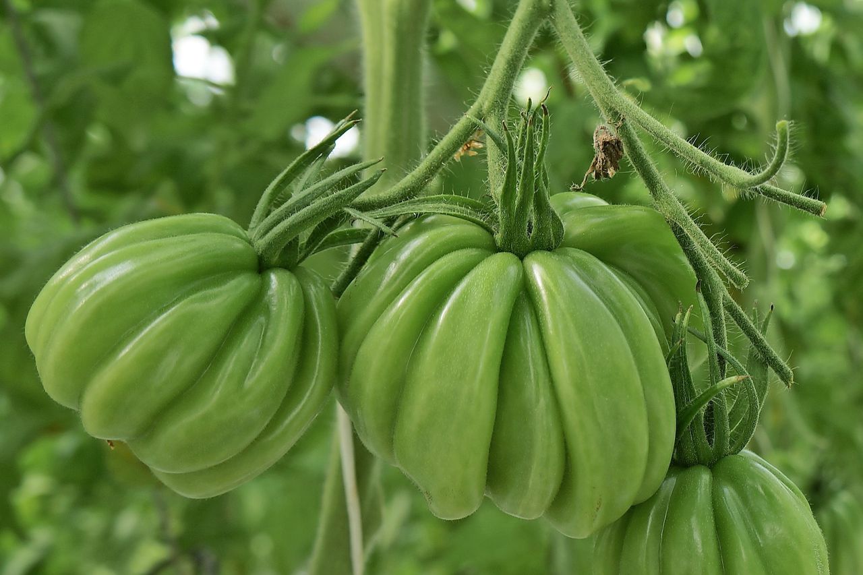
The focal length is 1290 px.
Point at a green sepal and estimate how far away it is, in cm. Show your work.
Position in the image: (543, 199)
Edge pixels: (543, 104), (546, 249)
Span in pixels = sqrt((546 - 543)**2 + (249 - 104)**2) = 145 px
Real span ~ 4.0 cm
Distance from the camera = focal length * real span / span in pixels = 1290 * 4.0 / 145 = 35.6 cm
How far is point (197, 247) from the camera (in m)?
0.35
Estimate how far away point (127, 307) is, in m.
0.34
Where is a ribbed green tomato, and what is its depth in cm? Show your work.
Position in the image: (520, 362)
Edge pixels: (341, 367), (662, 359)
Span in pixels = sqrt((662 - 341)**2 + (367 - 359)**2) = 321 px
Real span ~ 8.4 cm
Distance from the camera = focal length * real span / span in pixels = 1290 * 8.4 / 321 = 33.8 cm
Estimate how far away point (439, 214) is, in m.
0.36
